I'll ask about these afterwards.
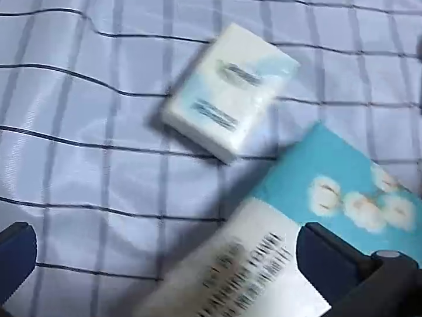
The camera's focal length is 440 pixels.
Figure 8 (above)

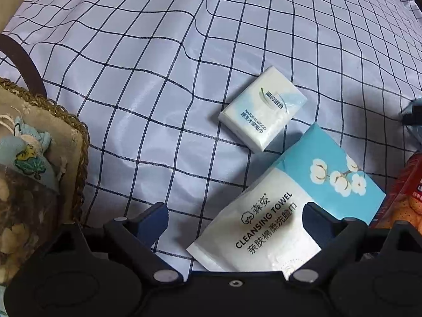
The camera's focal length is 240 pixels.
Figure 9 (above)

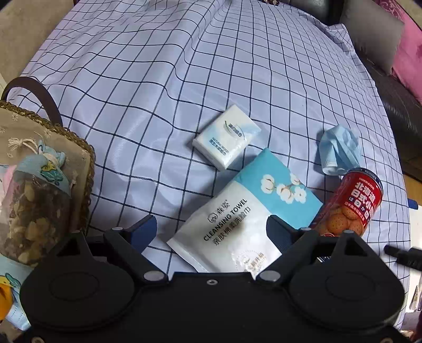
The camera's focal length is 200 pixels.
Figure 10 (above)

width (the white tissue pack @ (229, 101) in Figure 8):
5.2 cm.
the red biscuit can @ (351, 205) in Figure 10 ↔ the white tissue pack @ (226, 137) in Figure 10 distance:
17.6 cm.
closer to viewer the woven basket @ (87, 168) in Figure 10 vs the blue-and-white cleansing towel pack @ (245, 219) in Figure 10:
The woven basket.
